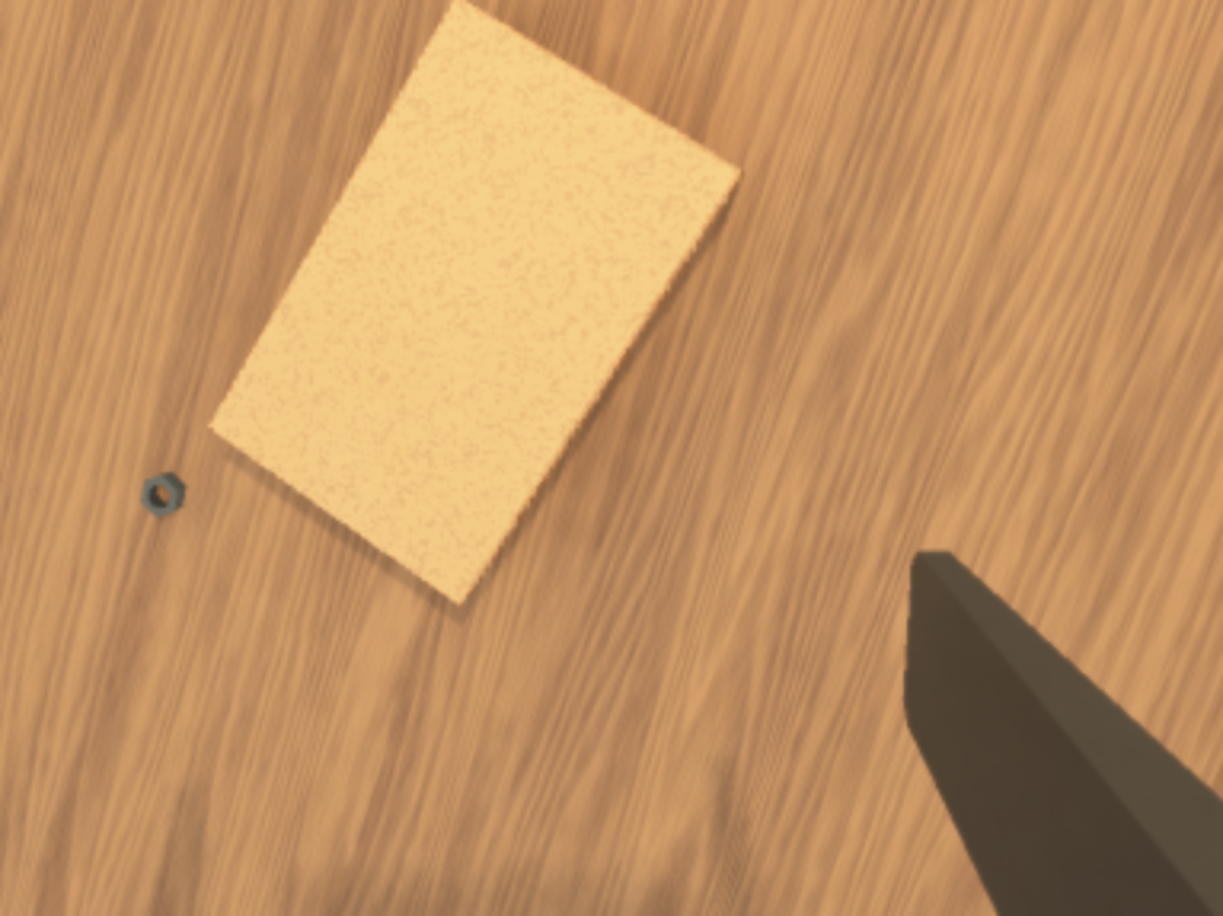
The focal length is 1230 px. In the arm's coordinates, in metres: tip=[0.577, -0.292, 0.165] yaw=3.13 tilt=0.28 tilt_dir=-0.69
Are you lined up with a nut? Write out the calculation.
Nut: pixel (158, 502)
Where the gripper would land: (640, 354)
Offset right in the image ~ -0.125 m
Offset up in the image ~ -0.038 m
Image right, in the arm's axes = (cos(yaw), sin(yaw)) = (cos(3.13), sin(3.13)) = (-1.000, 0.012)
Image up, in the arm's axes = (-sin(yaw), cos(yaw)) = (-0.012, -1.000)
Move = offset right * image right + offset up * image up = -0.125 * (-1.000, 0.012) + (-0.038) * (-0.012, -1.000) = (0.125, 0.036) m
Target = tip + move = (0.577, -0.292) + (0.125, 0.036) = (0.702, -0.256) m
Distance to move = sqrt(0.125**2 + 0.036**2) = 0.130 m
Lined up (within 0.02 m)? 0.130 >= 0.02, so no
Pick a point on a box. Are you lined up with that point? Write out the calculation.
Box: pixel (470, 298)
Where the gripper would land: (640, 354)
Offset right in the image ~ -0.032 m
Offset up in the image ~ 0.017 m
Image right, in the arm's axes = (cos(yaw), sin(yaw)) = (cos(3.13), sin(3.13)) = (-1.000, 0.012)
Image up, in the arm's axes = (-sin(yaw), cos(yaw)) = (-0.012, -1.000)
Move = offset right * image right + offset up * image up = -0.032 * (-1.000, 0.012) + 0.017 * (-0.012, -1.000) = (0.032, -0.017) m
Target = tip + move = (0.577, -0.292) + (0.032, -0.017) = (0.609, -0.309) m
Distance to move = sqrt(0.032**2 + (-0.017)**2) = 0.036 m
Lined up (within 0.02 m)? 0.036 >= 0.02, so no
